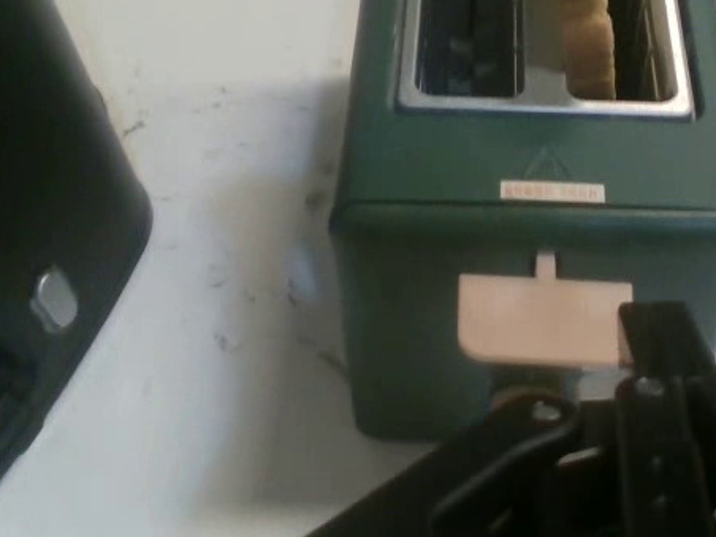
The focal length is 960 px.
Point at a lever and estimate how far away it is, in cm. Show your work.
Pixel: (545, 319)
Opposite edges: (541, 366), (547, 254)
Span in pixels = √((547 − 541)² + (366 − 254)²) = 112 px
Real span ≈ 3.4 cm
Depth = focal length × real span / span in pixels = 960 × 3.4 / 112 = 29.1 cm
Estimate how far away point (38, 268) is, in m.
0.368
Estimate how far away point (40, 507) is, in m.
0.371
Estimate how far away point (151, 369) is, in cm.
40.9
